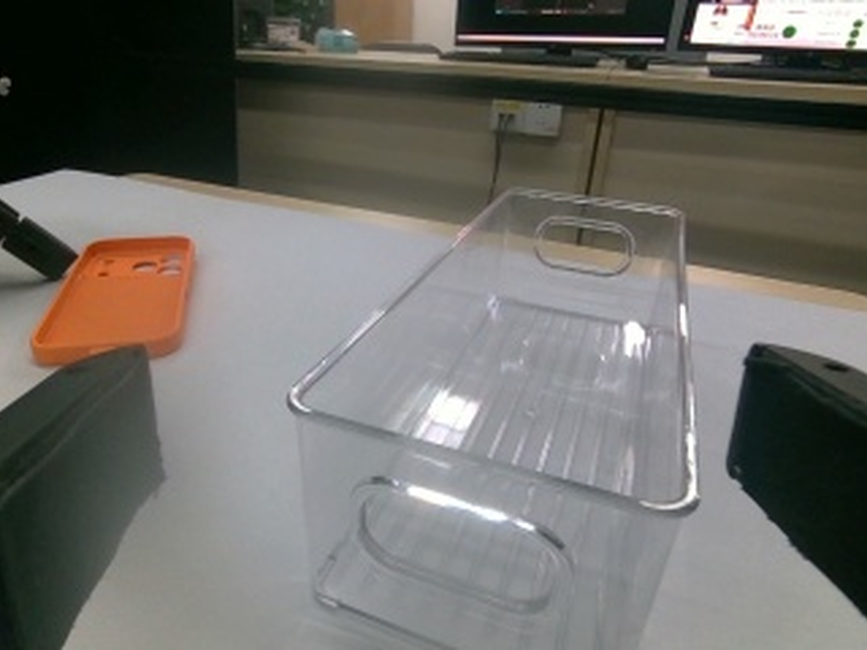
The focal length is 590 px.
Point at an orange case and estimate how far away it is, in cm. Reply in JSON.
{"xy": [117, 307], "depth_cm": 35.7}
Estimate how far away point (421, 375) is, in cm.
26.1
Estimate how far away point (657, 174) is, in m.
1.41
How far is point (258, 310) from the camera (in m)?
0.36
